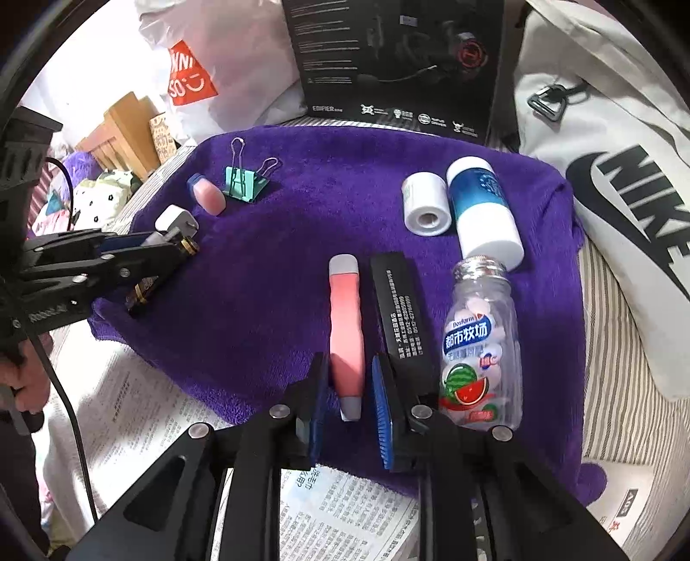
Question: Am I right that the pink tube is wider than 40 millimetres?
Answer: No

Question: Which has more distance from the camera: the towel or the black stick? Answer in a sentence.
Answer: Comparing the black stick with the towel, the object at greater depth is the towel.

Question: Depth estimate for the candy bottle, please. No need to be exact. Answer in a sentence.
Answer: The distance from the camera to the candy bottle comes out to 93 millimetres.

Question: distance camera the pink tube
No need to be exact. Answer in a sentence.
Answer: The pink tube is at a depth of 127 millimetres.

